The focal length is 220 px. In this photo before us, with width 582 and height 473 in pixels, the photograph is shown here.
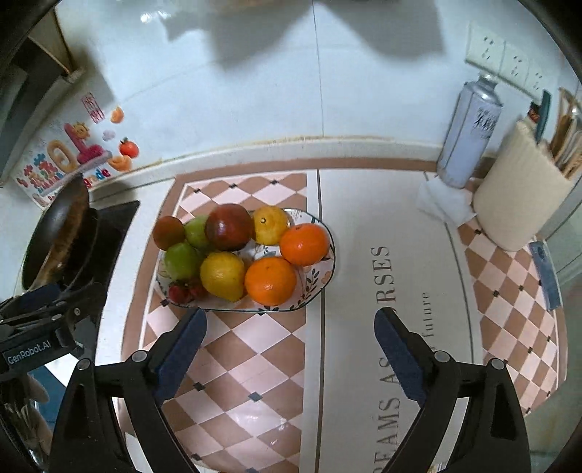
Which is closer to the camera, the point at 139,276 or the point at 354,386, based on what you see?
the point at 354,386

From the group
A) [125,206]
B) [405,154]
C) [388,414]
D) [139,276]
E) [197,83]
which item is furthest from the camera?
[125,206]

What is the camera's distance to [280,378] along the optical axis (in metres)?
0.249

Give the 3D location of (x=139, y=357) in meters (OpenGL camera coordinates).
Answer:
(-0.059, -0.043, -0.066)

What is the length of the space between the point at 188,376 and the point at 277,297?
180 mm

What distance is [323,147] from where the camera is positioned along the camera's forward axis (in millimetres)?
408

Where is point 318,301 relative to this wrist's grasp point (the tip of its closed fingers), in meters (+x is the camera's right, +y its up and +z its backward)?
(0.037, -0.036, -0.165)

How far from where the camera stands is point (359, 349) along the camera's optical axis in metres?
0.255

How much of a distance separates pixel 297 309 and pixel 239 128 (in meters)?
0.343

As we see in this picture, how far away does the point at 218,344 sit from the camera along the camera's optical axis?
279 millimetres

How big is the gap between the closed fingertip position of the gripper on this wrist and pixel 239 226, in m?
0.171

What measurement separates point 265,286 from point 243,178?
0.862ft

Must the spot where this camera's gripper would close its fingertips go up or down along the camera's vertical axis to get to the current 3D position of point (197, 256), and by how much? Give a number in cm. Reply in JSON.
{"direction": "up", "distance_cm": 2.3}

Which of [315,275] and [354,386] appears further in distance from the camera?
[315,275]

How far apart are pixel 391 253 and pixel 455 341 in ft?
0.552

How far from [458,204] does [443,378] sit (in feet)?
1.302

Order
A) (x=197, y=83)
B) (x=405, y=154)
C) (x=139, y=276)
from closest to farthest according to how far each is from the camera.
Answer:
1. (x=197, y=83)
2. (x=139, y=276)
3. (x=405, y=154)

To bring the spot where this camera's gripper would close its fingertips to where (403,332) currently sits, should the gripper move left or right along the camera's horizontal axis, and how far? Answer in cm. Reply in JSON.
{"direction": "right", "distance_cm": 5.0}

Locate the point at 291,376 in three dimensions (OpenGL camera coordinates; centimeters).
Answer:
(0.2, -16.2, -24.8)

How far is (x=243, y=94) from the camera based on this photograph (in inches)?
12.52

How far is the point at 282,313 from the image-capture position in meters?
0.292

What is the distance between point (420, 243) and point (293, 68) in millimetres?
346

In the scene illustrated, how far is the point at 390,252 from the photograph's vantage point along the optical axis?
0.314 metres

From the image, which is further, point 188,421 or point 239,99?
point 239,99

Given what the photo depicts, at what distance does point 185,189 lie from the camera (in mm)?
445

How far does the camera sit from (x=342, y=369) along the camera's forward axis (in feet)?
0.805

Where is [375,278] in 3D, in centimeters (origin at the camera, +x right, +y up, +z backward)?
(12.1, -4.3, -29.8)
